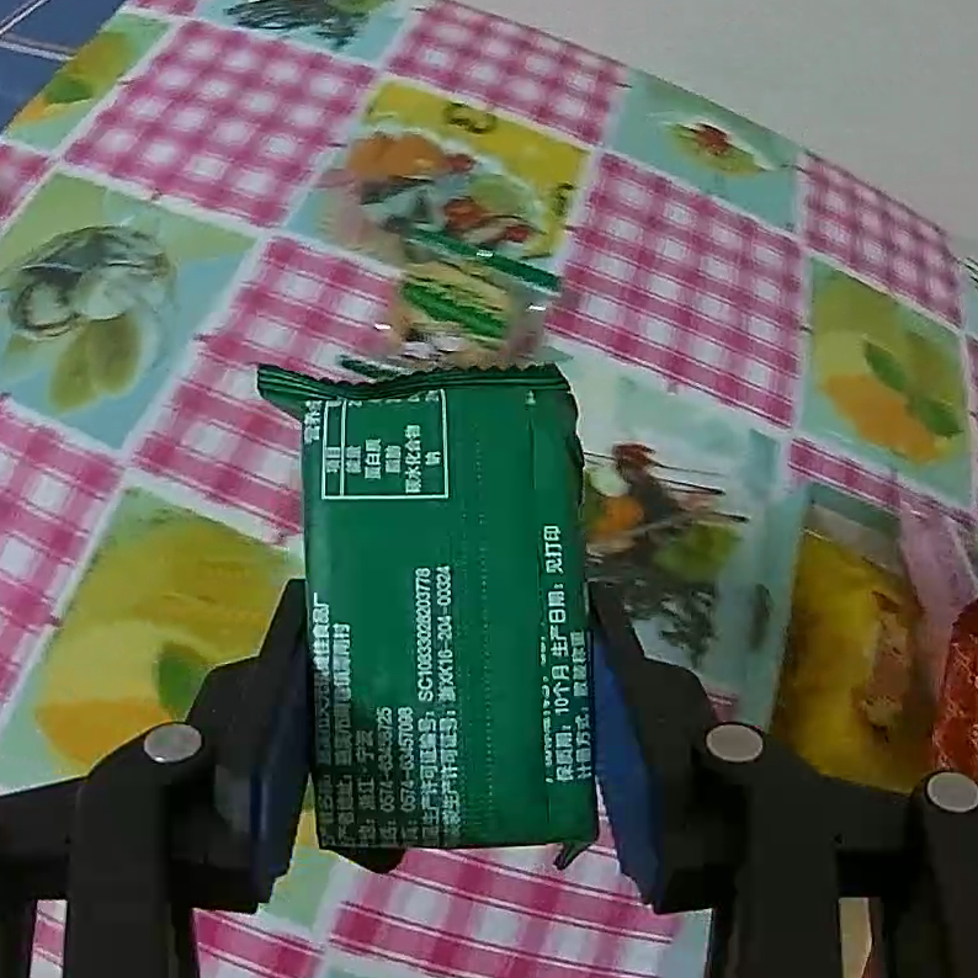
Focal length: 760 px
In reality, the green foil snack packet at (x=444, y=483) is 0.038 meters wide.
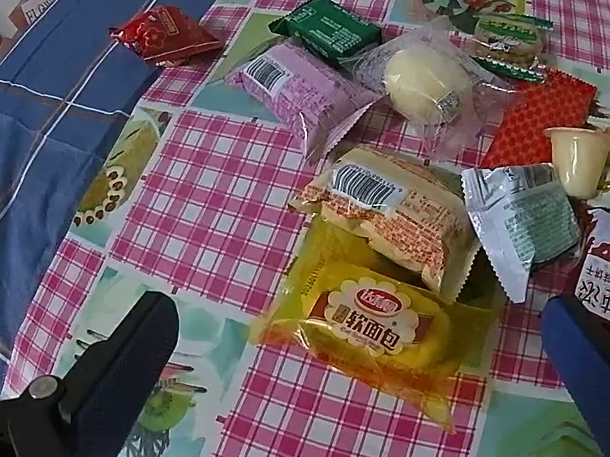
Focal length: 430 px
In reality, the yellow bread packet at (x=385, y=199) is 0.053 meters wide.
